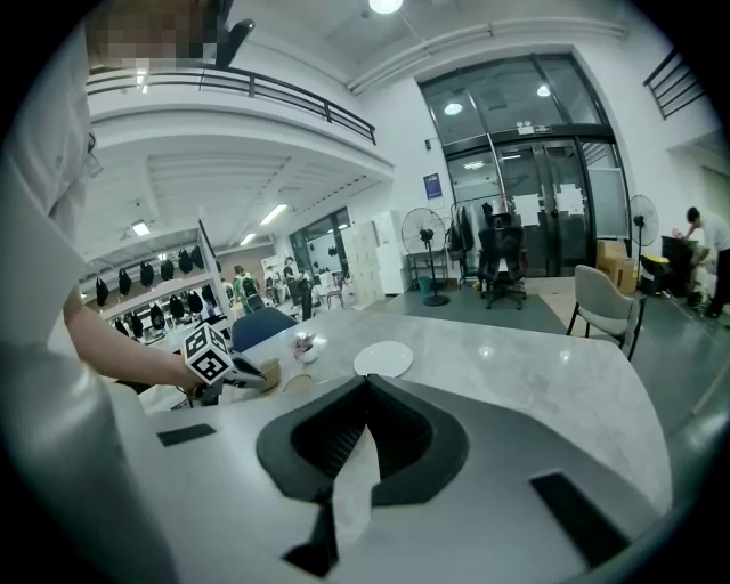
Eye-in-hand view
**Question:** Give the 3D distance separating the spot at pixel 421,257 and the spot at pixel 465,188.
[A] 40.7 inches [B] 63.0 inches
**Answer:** B

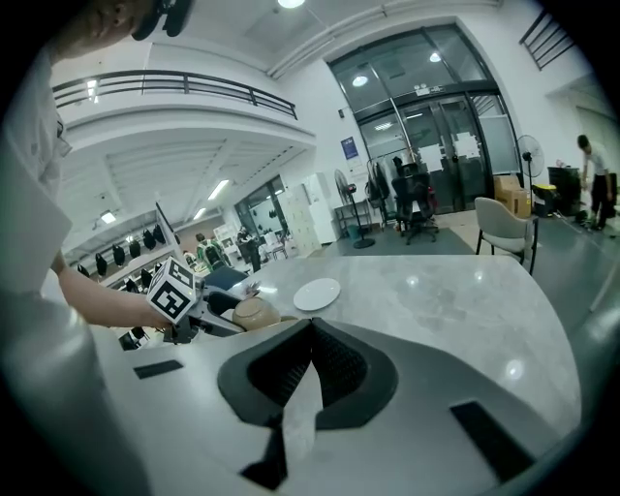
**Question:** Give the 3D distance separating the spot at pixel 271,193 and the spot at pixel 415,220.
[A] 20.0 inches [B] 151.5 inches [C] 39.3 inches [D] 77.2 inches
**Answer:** B

